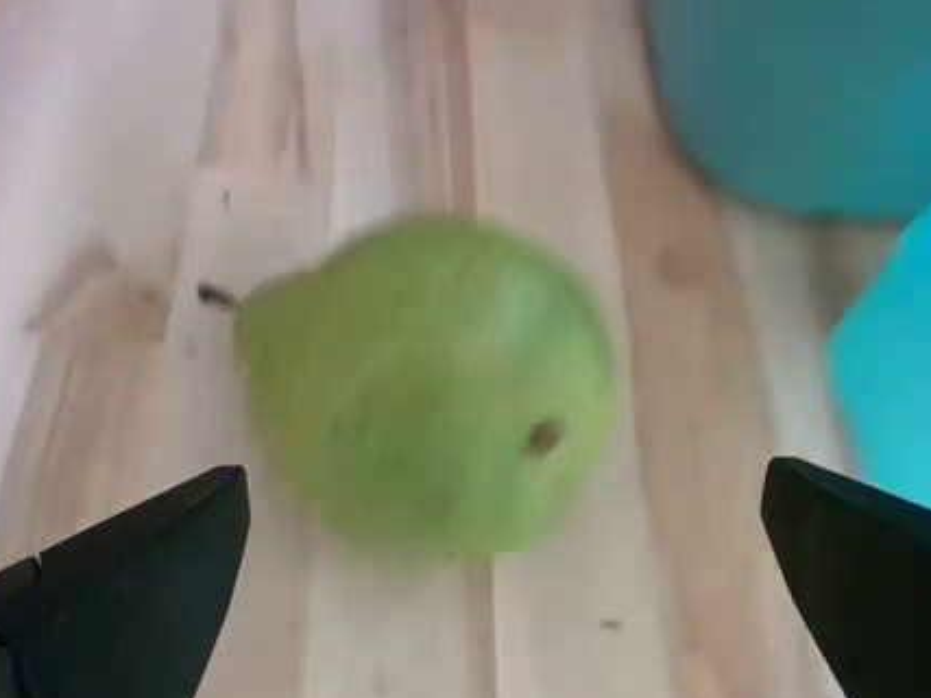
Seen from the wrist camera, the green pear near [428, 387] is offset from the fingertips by 1.6 cm left.
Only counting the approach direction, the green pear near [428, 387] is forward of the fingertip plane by 3.8 cm.
